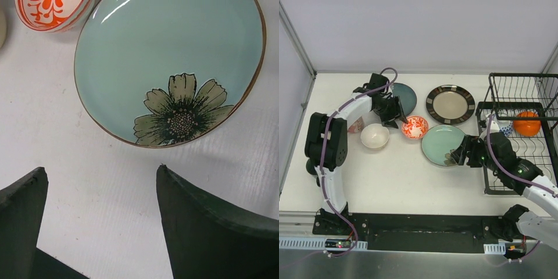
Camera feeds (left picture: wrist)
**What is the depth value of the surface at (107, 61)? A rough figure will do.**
approximately 12 in

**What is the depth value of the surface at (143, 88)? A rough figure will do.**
approximately 11 in

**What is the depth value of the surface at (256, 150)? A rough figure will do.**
approximately 10 in

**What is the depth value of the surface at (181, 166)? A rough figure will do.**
approximately 11 in

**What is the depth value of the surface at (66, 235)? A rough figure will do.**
approximately 13 in

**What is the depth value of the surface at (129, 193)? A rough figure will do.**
approximately 12 in

